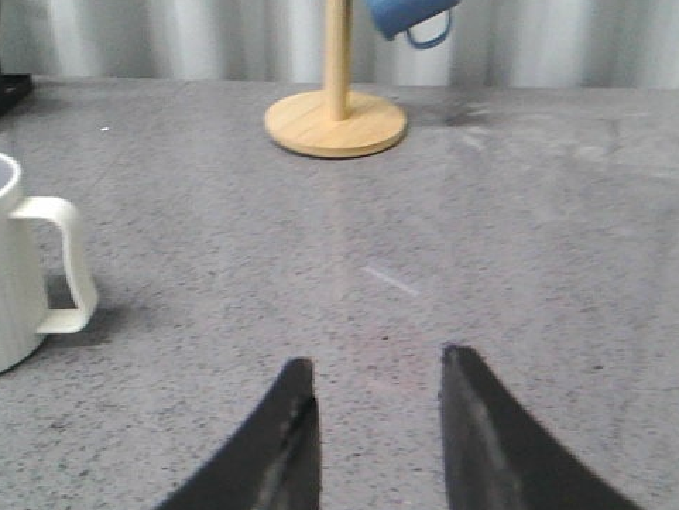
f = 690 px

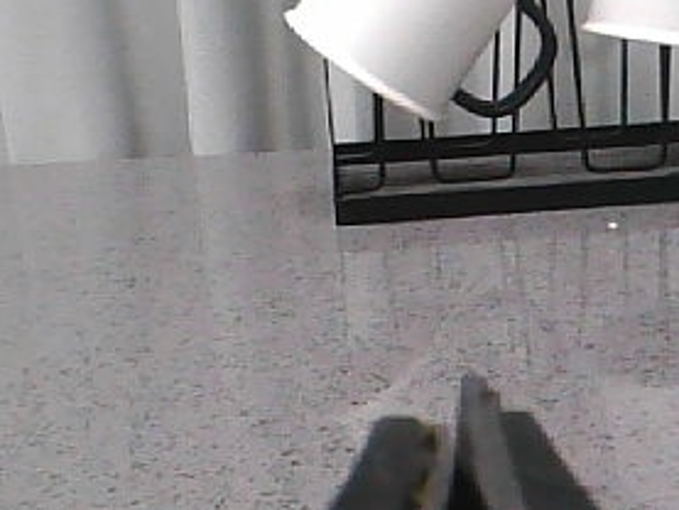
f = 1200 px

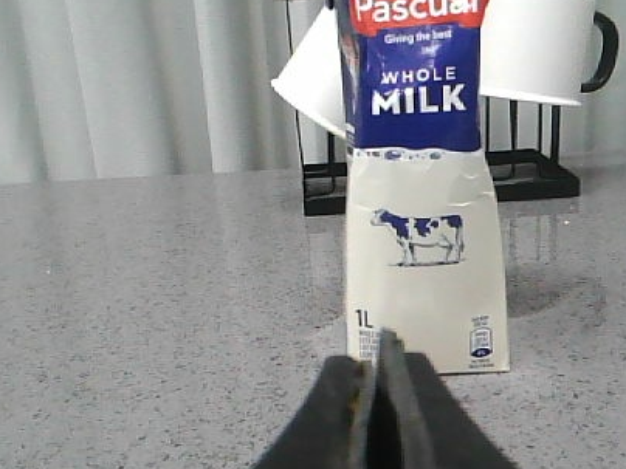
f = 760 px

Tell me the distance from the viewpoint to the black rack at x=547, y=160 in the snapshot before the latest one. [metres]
That's 0.71 meters.
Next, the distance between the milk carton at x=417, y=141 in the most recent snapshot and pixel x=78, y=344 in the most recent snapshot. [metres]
That's roughly 0.22 meters.
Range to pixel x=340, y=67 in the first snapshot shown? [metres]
It's 0.59 meters away.
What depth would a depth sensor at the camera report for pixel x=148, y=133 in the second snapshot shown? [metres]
Its depth is about 0.81 meters.
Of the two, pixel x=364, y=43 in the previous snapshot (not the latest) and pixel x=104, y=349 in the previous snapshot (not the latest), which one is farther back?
Pixel x=364, y=43 in the previous snapshot (not the latest) is the farther one.
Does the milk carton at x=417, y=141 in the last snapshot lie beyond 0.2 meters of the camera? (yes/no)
Yes
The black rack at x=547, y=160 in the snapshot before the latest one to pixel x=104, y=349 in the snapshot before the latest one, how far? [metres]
Approximately 0.33 meters.
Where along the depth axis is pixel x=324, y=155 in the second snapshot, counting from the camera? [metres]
It's about 0.77 meters away.
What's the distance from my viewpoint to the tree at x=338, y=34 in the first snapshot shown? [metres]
Maybe 0.57 meters.
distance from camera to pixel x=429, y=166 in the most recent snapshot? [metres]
Estimated at 0.30 meters.
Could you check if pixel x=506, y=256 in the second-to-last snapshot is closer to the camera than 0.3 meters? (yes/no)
No
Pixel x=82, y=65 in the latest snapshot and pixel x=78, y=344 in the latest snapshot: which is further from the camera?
Pixel x=82, y=65 in the latest snapshot is the more distant one.
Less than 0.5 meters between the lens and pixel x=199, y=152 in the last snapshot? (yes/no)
No
